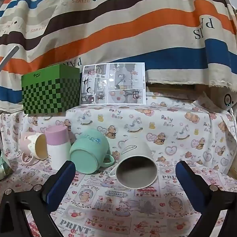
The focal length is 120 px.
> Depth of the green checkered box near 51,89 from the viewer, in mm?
about 296 mm
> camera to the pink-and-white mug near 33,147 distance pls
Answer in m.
about 0.285 m
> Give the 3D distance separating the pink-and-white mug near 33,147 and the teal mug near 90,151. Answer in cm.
about 19.1 cm
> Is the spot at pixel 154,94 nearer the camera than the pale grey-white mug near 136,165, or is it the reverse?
the pale grey-white mug near 136,165
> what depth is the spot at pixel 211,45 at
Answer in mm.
about 185 mm
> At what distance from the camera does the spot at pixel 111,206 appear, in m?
about 0.178 m
